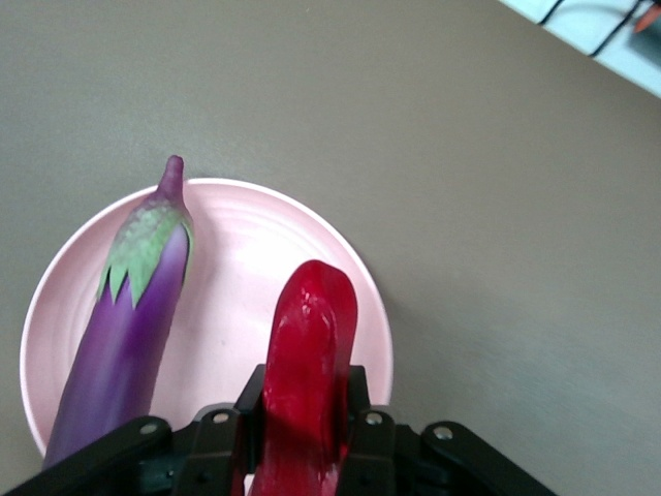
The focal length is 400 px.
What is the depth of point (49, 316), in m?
0.215
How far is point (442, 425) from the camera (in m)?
0.112
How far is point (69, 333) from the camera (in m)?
0.221
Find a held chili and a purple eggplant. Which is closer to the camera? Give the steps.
Held chili: at (305, 351), depth ≈ 12.4 cm
Purple eggplant: at (129, 320), depth ≈ 18.0 cm
Compare the depths: 12.4 < 18.0
Closer: held chili
